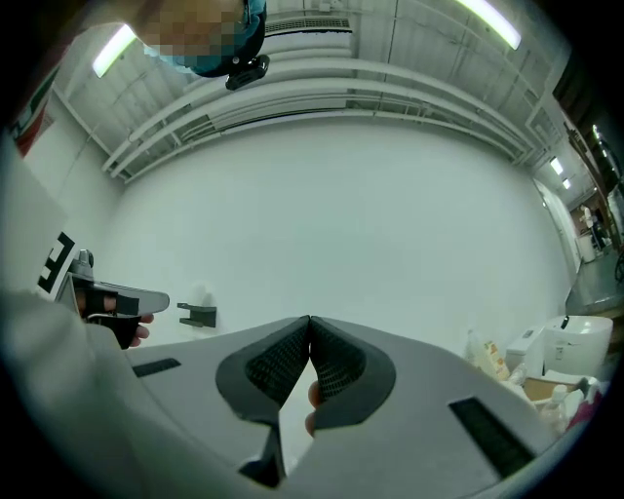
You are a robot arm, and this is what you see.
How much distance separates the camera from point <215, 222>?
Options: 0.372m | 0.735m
0.735m
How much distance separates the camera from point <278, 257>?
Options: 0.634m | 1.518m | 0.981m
0.634m
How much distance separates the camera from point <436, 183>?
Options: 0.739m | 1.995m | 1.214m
0.739m
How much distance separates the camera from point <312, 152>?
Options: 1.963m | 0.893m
0.893m
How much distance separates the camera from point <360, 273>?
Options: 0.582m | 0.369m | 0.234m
0.582m
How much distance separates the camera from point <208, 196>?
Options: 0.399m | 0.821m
0.821m
